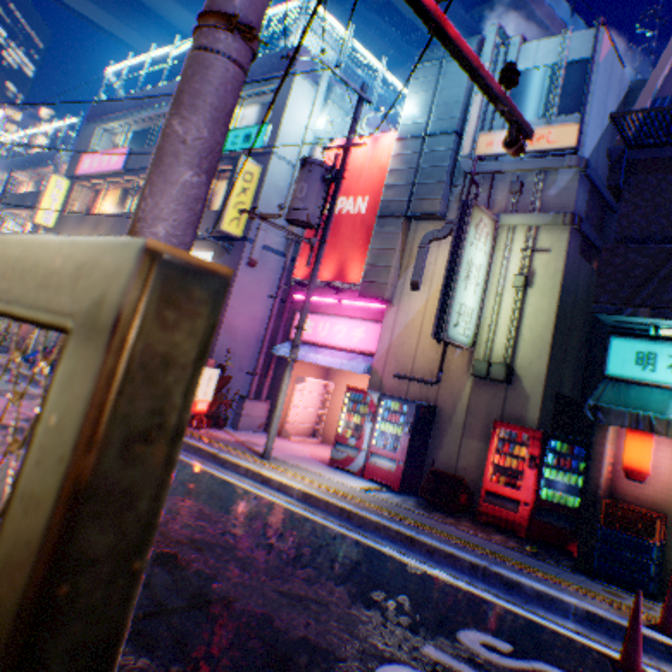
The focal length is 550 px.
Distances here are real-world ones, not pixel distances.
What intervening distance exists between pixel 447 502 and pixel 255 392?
339 inches

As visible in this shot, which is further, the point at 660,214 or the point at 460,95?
the point at 460,95

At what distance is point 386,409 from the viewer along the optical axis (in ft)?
46.3

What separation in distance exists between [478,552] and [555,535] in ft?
7.55

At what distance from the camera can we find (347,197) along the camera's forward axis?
17381mm

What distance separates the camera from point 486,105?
14.5 metres

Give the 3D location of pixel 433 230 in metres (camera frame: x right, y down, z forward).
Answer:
(2.75, -2.99, 14.92)

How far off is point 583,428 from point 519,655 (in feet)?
29.1

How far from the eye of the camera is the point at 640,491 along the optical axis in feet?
31.0

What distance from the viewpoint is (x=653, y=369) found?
8.92m

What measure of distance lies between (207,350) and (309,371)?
1898cm

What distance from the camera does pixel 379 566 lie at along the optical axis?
824 centimetres

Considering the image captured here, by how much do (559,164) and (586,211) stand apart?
1.67 meters

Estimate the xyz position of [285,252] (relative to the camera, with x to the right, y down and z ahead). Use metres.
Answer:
(-1.62, -2.89, 18.76)

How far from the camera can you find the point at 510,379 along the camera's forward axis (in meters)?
12.6

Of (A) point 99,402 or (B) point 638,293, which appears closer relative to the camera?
(A) point 99,402

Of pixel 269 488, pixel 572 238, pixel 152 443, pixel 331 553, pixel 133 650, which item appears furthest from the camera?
pixel 572 238

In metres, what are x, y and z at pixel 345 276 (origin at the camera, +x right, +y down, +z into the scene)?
(0.36, -1.86, 16.67)

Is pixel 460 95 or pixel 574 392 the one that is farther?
pixel 460 95

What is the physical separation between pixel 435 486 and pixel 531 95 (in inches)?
410

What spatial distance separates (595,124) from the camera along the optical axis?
1293cm

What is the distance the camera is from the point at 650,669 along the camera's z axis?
6.41 m

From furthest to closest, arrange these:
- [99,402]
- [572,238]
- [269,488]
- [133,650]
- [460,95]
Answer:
[460,95], [572,238], [269,488], [133,650], [99,402]
